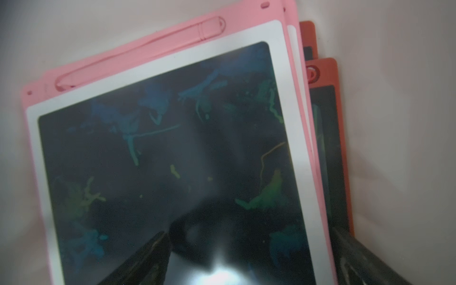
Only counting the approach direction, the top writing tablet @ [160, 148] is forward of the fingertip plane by twenty-two millimetres.
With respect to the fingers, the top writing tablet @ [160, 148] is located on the left.
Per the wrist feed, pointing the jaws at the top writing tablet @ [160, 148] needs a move up.
